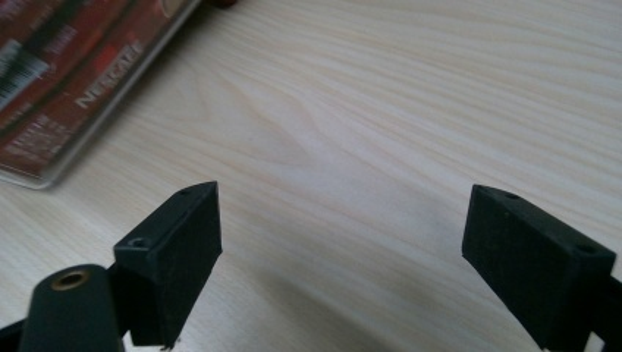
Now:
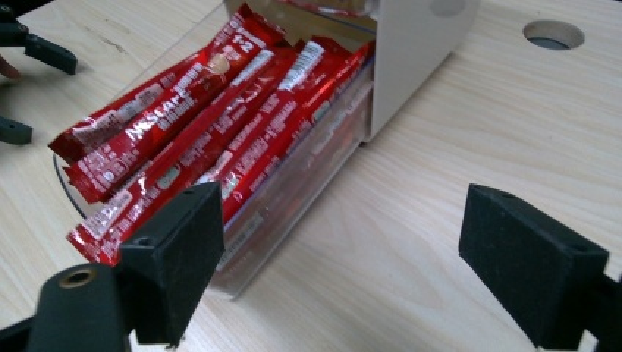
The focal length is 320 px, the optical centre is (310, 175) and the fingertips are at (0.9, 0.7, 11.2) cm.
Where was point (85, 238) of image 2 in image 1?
out of view
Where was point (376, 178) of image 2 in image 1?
[241, 40]
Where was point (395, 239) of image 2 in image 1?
[259, 101]
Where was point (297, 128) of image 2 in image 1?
out of view
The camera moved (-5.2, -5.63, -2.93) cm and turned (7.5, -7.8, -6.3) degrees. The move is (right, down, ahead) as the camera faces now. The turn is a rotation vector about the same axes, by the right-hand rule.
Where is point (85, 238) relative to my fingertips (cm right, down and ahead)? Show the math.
Match in image 1: out of view, so can't triangulate
Depth by eye ≈ 14.0 cm
Right of the camera = (x - centre x) × depth / focal length = (85 - 310) × 14.0 / 320 = -9.8 cm
Down from the camera = (y - centre y) × depth / focal length = (238 - 175) × 14.0 / 320 = 2.8 cm
Offset = (right, down, depth) - fingertips = (-9.8, 2.8, 14.0) - (0.9, 0.7, 11.2) = (-10.7, 2.1, 2.8) cm
Would closing now pinch that exact spot? no
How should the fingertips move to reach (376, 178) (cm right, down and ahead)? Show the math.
Match in image 1: (241, 40)
Lens distortion: small
Corrected for the turn = (241, 40) rotated by (-7.5, 7.8, 6.3) degrees = (300, 85)
Shift in y = 85 - 178 = -93 px
Pixels from centre = 85 - 175 = -90 px
Depth = (focal length × move down - pixels from centre × move ahead) / shift = (320 × (-5.63) - (-90) × (-2.93)) / (-93) = (-1801.6 - 263.7) / (-93) = -2065.3 / (-93) = 22.2 cm
Right of the camera = (x - centre x) × depth / focal length = (376 - 310) × 22.2 / 320 = 4.6 cm
Down from the camera = (y - centre y) × depth / focal length = (178 - 175) × 22.2 / 320 = 0.2 cm
Offset = (right, down, depth) - fingertips = (4.6, 0.2, 22.2) - (0.9, 0.7, 11.2) = (3.7, -0.5, 11.0) cm
Would closing now pinch that exact spot? no
